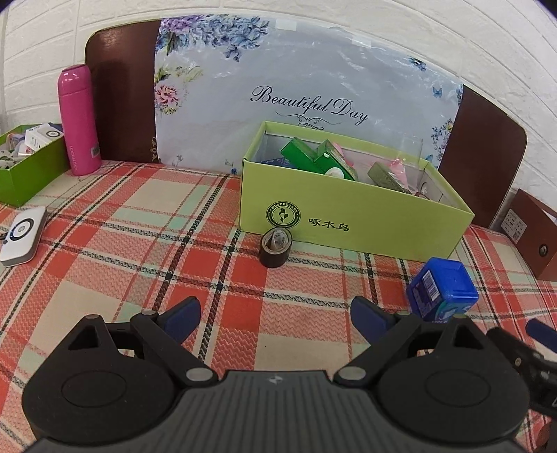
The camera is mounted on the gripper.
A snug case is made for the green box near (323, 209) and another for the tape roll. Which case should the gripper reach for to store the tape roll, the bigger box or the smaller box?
the smaller box
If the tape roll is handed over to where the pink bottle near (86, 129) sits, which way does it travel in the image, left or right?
left
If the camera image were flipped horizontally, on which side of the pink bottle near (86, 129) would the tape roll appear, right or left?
left
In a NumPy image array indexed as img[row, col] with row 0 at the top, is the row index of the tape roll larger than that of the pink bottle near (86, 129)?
yes
